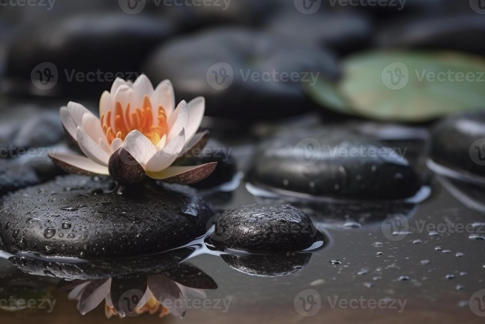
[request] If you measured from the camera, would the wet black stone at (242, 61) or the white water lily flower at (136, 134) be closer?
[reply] the white water lily flower
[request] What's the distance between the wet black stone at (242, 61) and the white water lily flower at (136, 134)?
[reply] about 31.2 cm
